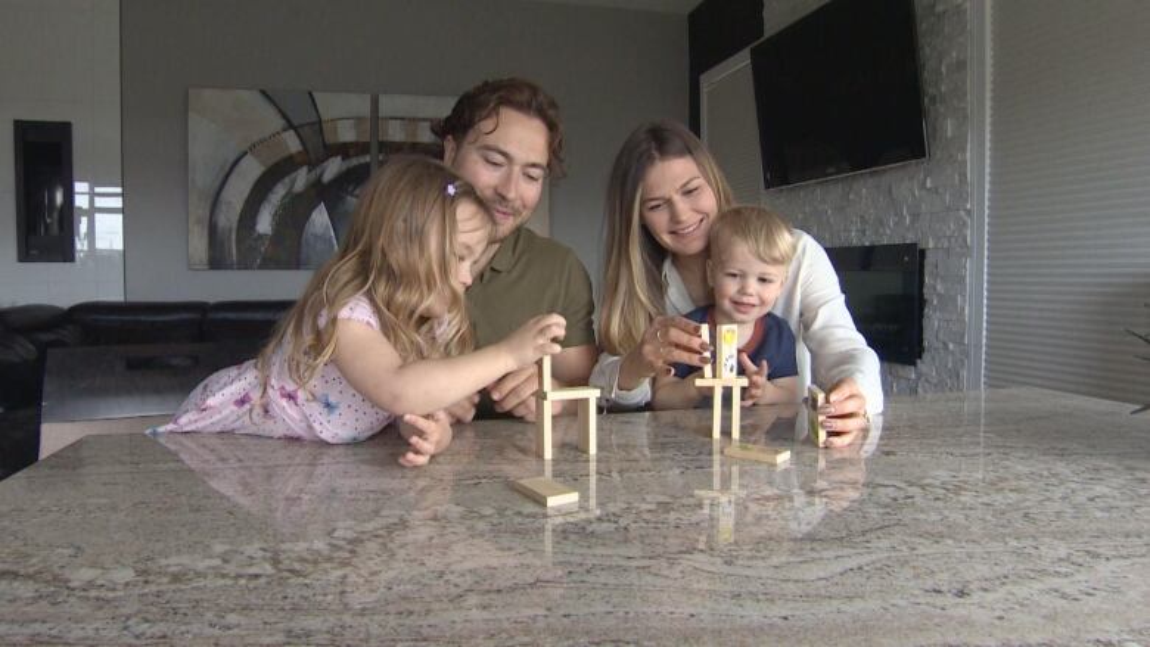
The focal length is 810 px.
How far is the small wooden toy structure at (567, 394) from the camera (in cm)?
102.2
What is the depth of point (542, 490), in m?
0.782
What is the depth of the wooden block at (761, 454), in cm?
98.0
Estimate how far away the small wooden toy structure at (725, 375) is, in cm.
114.2
